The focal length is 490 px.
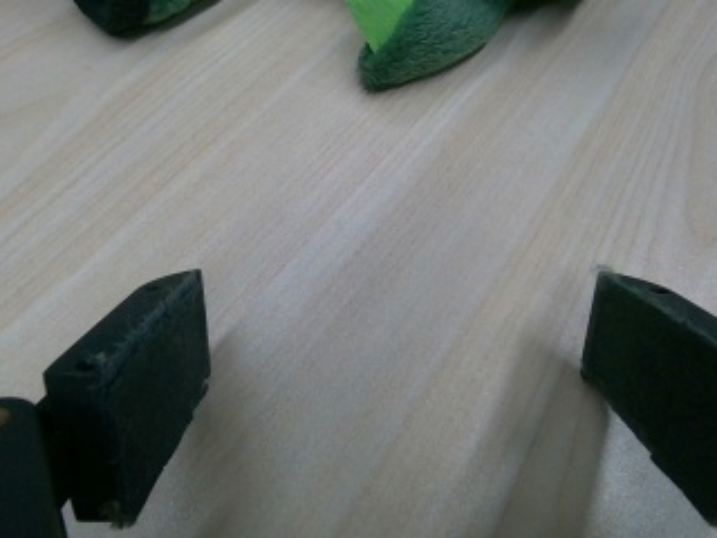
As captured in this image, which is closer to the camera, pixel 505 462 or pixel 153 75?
pixel 505 462

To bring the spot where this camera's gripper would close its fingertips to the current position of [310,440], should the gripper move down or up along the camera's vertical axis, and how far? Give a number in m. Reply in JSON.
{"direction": "down", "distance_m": 0.027}

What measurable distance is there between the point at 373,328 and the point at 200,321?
38 mm

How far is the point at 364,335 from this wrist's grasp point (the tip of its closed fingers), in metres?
0.013

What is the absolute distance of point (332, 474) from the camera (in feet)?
0.304

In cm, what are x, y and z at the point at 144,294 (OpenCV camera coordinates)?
(-3.4, 0.4, 7.7)

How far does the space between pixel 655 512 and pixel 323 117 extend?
119 millimetres

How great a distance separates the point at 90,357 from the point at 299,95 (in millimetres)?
102

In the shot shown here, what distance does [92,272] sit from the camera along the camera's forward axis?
4.44 inches

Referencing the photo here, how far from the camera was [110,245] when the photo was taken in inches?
4.58

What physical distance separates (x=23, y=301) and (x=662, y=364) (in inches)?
4.95

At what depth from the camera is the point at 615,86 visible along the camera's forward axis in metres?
0.144

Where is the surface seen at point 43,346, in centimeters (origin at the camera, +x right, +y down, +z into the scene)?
(-6.9, 1.7, 10.4)

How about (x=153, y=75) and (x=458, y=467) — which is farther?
(x=153, y=75)

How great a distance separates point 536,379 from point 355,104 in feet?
0.290

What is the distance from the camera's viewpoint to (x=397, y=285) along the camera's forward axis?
0.367 ft

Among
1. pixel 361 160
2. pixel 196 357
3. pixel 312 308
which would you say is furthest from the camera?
pixel 361 160

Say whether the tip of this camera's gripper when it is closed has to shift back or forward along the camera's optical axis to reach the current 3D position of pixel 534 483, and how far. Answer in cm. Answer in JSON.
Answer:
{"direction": "back", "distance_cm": 2.0}

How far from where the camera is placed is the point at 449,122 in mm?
136

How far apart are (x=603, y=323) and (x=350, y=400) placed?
0.050 m

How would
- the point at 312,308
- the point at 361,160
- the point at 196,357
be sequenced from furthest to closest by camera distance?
the point at 361,160 → the point at 312,308 → the point at 196,357

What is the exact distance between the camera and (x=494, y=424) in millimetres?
97

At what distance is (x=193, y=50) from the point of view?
0.150m

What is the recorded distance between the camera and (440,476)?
9.3 centimetres

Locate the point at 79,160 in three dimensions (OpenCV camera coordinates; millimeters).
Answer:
(-75, -29, 129)

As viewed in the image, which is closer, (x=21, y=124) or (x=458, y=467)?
(x=458, y=467)

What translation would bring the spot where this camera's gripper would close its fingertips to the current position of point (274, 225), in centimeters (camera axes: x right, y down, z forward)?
(-3.0, -1.7, 0.7)
